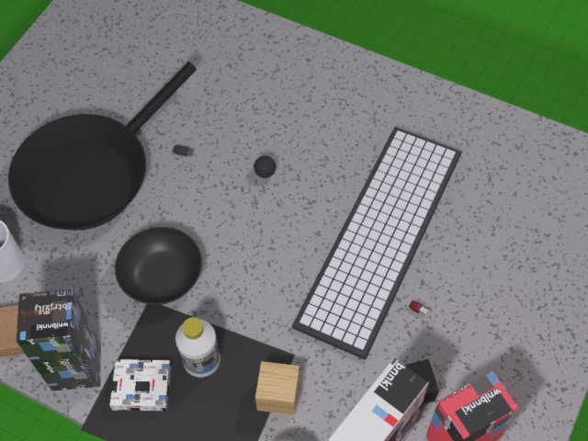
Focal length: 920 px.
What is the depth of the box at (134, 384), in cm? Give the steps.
Actual span: about 8.7 cm
Opposite edges: (112, 384), (168, 386)
Span in pixels = sqrt((168 - 112)^2 + (386 - 384)^2) = 56 px
Depth = focal length * actual span / span in pixels = 920 * 8.7 / 56 = 142.9 cm
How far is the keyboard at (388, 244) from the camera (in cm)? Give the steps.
Actual span: about 13.0 cm
Opposite edges: (344, 224), (413, 256)
Span in pixels = sqrt((413 - 344)^2 + (256 - 224)^2) = 76 px
Depth = focal length * actual span / span in pixels = 920 * 13.0 / 76 = 157.4 cm
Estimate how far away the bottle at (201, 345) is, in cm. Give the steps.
Actual span: about 5.7 cm
Opposite edges: (179, 353), (216, 341)
Span in pixels = sqrt((216 - 179)^2 + (353 - 341)^2) = 39 px
Depth = focal length * actual span / span in pixels = 920 * 5.7 / 39 = 134.5 cm
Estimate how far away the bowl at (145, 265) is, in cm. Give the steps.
Actual span: about 14.2 cm
Opposite edges: (115, 265), (201, 265)
Span in pixels = 201 - 115 = 86 px
Depth = focal length * actual span / span in pixels = 920 * 14.2 / 86 = 151.9 cm
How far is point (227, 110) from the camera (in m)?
1.720
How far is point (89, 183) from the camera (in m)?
1.640
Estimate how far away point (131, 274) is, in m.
1.540
